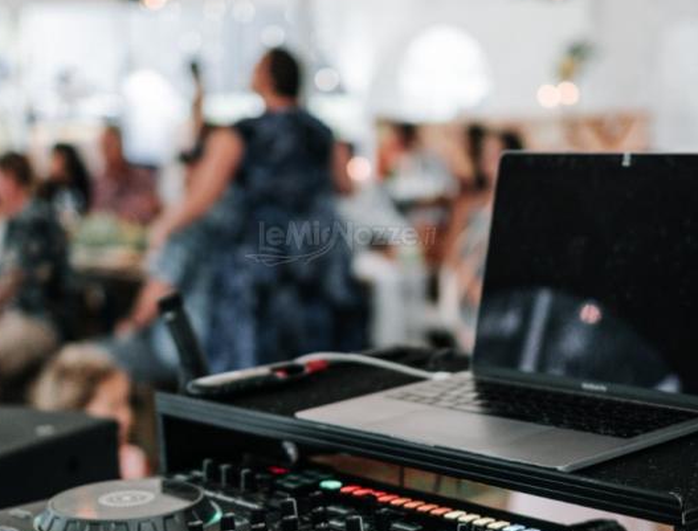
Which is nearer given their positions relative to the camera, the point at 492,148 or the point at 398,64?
the point at 492,148

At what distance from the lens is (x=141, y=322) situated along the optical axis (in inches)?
151

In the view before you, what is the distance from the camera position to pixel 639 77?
6.47 meters

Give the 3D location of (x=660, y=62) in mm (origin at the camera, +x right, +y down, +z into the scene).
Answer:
(1574, -1025, 6432)

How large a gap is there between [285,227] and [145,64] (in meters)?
4.14

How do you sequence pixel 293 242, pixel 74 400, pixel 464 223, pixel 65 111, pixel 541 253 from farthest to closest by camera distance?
1. pixel 65 111
2. pixel 464 223
3. pixel 74 400
4. pixel 293 242
5. pixel 541 253

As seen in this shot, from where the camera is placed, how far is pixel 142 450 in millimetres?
3580

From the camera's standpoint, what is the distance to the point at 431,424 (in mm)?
1065

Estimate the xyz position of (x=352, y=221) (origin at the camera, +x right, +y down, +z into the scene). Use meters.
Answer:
(0.01, -0.13, 3.71)

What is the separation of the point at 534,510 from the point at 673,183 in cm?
33

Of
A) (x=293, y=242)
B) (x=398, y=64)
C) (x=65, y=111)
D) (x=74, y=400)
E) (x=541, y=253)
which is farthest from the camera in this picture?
(x=398, y=64)

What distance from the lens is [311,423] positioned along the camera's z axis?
1111 mm

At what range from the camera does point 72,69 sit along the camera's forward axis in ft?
20.9

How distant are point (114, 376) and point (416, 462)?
283 centimetres

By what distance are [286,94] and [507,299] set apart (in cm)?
202

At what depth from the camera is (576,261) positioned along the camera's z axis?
47.7 inches

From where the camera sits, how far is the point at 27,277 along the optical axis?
163 inches

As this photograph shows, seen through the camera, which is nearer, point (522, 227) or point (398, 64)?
point (522, 227)

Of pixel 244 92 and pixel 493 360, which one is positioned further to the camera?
pixel 244 92

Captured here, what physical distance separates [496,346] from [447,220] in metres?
3.62

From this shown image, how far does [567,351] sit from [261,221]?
1858 mm

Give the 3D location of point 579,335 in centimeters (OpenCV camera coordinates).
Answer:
(21, 7, 119)

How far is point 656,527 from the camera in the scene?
3.27 feet
